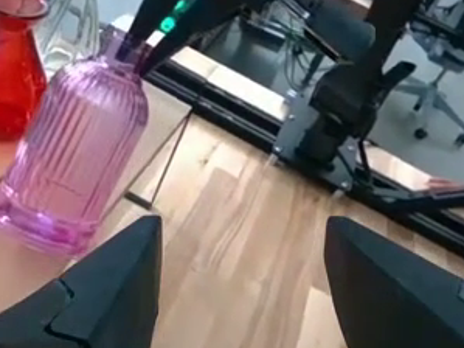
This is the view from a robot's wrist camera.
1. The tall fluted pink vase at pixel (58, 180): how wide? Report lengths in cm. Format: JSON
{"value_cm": 6}
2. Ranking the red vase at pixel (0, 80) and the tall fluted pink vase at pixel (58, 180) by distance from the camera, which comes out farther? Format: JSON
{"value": "red vase"}
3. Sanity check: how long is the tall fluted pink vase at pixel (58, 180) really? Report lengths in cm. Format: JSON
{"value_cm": 13}
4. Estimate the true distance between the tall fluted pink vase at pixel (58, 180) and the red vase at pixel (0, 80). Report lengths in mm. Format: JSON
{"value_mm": 109}
